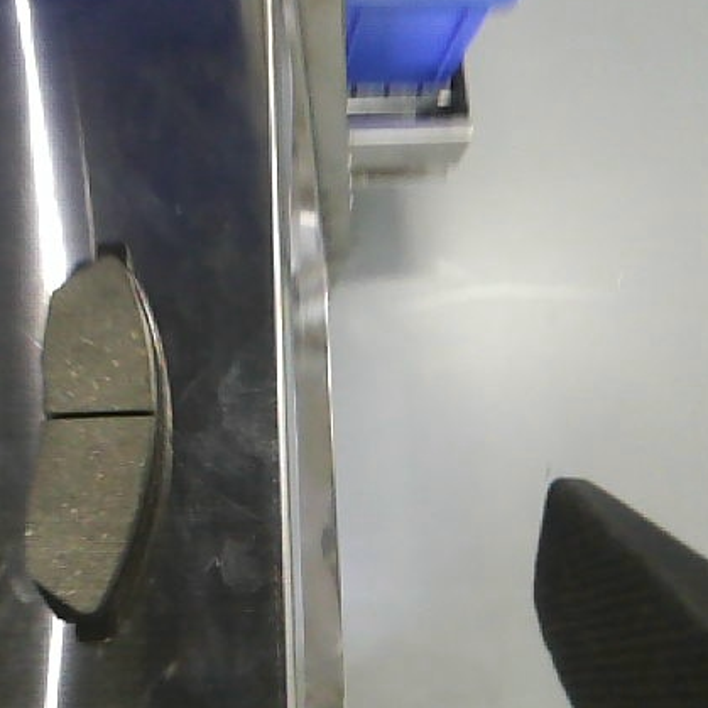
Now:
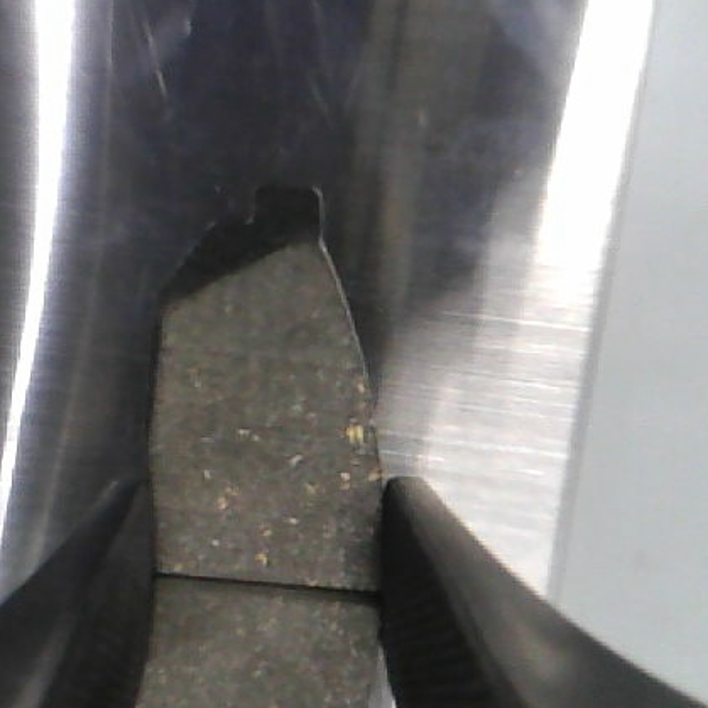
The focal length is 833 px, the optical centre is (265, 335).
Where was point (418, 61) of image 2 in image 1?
[145, 174]
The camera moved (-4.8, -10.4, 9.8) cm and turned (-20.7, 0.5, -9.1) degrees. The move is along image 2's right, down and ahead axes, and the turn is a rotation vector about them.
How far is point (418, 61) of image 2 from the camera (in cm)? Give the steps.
Same point in image 1: (145, 174)
Lens distortion: small
Corrected for the turn = (145, 174) rotated by (20.7, -0.5, 9.1) degrees = (176, -199)
Shift in y = -199 - 61 = -260 px
Pixels from centre = -199 - 335 = -534 px
Depth = (focal length · move down - pixels from centre · move ahead) / shift = (833 · (-10.4) - (-534) · 9.8) / (-260) = (-8663.2 - (-5233.2)) / (-260) = -3430 / (-260) = 13.2 cm
